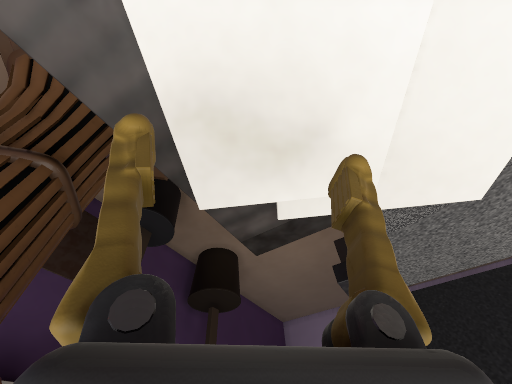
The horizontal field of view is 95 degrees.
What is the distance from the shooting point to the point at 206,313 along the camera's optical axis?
158.4 centimetres

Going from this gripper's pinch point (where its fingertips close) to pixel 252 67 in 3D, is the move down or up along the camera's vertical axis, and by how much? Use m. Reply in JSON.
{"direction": "up", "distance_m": 0.063}

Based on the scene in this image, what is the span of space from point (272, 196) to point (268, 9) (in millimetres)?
148

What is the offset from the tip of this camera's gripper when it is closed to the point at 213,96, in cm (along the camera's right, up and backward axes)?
(-2.7, 4.9, -3.5)

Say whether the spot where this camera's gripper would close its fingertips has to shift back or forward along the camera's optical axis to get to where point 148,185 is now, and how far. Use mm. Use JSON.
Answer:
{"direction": "back", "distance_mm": 38}

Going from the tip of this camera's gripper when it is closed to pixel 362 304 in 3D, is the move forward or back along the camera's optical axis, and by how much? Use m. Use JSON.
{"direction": "back", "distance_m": 0.069}

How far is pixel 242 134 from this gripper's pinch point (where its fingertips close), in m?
0.06

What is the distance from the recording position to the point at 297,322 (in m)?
2.39

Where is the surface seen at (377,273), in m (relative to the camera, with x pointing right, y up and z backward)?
(0.040, -0.027, -0.079)

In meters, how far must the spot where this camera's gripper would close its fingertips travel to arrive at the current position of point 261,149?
0.07

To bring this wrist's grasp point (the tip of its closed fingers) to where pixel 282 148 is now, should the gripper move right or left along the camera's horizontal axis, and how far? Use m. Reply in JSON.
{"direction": "right", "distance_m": 0.025}

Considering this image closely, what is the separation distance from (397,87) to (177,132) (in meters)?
0.17

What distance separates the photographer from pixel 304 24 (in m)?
0.14

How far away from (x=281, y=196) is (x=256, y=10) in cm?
15.0

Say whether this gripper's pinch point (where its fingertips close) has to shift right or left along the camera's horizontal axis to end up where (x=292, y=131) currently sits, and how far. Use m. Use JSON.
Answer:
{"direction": "right", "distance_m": 0.032}

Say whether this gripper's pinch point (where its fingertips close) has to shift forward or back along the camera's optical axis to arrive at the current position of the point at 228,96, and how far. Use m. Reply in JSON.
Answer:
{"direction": "forward", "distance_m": 0.036}

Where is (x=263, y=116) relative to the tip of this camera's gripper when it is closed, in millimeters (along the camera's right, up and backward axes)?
(9, 38, -47)

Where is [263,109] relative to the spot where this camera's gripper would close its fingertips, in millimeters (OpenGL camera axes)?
(9, 42, -43)

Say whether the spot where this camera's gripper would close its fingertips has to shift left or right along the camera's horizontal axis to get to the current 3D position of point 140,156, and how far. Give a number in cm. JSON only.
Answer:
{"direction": "left", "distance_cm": 4.3}

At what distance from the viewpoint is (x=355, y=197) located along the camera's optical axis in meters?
0.11
